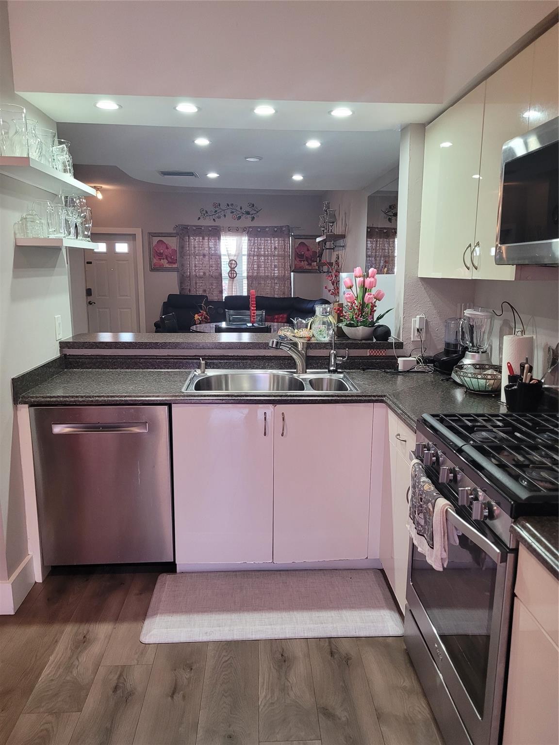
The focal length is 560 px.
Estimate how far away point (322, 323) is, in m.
3.152
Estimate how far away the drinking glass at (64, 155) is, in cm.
266.8
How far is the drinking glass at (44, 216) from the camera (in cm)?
264.7
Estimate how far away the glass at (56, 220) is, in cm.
270.9
